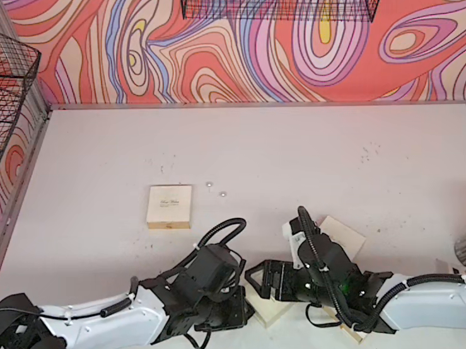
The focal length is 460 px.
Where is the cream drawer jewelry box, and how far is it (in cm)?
(168, 206), 98.8 cm
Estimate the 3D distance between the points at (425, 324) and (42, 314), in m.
0.457
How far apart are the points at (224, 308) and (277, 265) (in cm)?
11.3
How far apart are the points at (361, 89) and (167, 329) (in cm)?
85.2
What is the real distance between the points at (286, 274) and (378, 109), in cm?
63.1
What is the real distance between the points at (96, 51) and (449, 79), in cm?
90.9
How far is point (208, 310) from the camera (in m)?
0.721
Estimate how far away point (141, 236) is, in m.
0.991
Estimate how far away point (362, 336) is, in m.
0.819
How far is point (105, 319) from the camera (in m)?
0.521
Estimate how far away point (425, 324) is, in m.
0.590
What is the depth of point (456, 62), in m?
1.164
